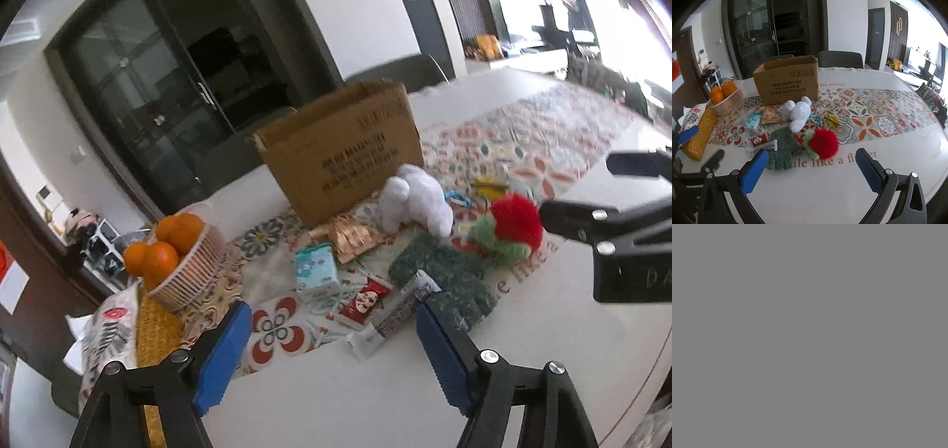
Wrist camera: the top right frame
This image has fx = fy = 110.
In this picture, how far from the camera is the open cardboard box at (786, 82), in metres?
0.35

In this picture, how far from the camera is the tissue pack at (752, 123), in metres?
0.32

In this picture, how far from the camera is the blue carabiner at (816, 120), in metres?
0.35

In this picture, how far from the camera is the white plush toy at (798, 112), in metres?
0.31

